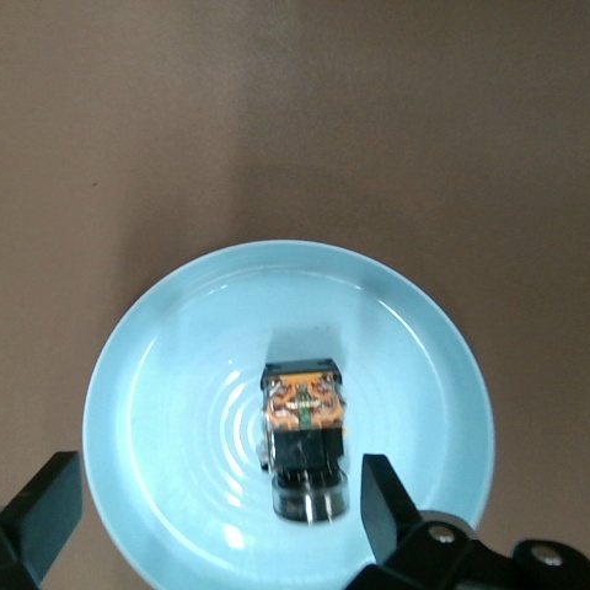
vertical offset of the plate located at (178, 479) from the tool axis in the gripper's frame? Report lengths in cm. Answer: down by 3.1 centimetres
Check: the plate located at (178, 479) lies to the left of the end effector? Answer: yes
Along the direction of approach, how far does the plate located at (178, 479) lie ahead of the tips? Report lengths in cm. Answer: about 6.4 centimetres
